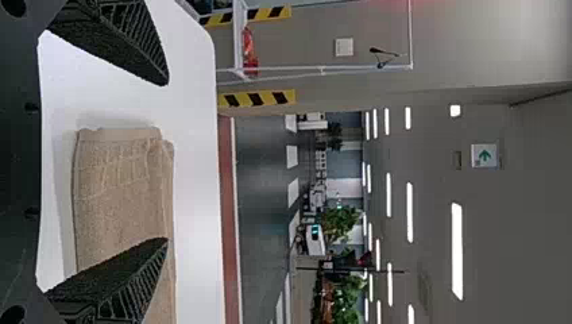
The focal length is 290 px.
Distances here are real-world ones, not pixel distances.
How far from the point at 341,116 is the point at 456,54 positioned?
8.897m

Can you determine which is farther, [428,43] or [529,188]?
[529,188]

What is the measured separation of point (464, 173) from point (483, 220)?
2.211ft

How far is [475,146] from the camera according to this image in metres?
2.814

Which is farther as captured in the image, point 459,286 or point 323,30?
point 459,286

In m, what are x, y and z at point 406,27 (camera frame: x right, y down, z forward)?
(0.840, -0.928, 2.022)

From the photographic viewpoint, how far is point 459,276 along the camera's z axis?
3.823 m

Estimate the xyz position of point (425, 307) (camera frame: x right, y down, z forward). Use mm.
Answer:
(2564, 2690, 5323)

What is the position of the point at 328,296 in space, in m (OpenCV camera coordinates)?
(1.696, 5.426, 11.654)

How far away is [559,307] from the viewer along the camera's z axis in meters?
2.181

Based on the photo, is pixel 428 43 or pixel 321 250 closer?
pixel 428 43

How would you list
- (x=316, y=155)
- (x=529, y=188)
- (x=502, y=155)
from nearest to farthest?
(x=529, y=188) → (x=502, y=155) → (x=316, y=155)

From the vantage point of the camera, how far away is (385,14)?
2042 mm

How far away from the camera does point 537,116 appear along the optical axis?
2313 millimetres

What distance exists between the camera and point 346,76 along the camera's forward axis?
2.098m

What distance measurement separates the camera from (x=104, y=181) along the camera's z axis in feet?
1.036

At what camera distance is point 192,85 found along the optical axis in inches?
21.54

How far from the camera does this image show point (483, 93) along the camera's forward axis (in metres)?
2.154

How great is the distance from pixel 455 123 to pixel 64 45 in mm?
4378

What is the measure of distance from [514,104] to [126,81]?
318.2 centimetres

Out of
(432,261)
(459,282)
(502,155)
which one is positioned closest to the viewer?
(502,155)

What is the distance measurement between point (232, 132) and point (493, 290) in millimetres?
3253

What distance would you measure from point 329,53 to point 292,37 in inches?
12.13
